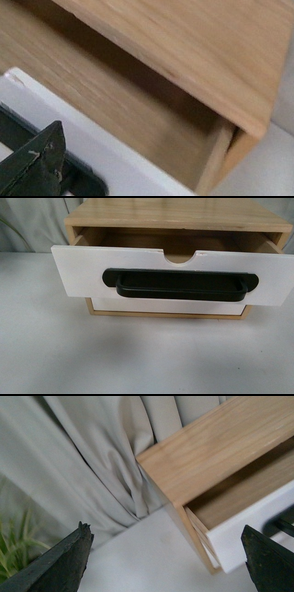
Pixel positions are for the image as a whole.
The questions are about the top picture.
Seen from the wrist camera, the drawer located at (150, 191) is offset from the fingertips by 24 mm left.
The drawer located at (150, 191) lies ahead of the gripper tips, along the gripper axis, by 59 mm.
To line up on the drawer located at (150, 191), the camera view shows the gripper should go down.
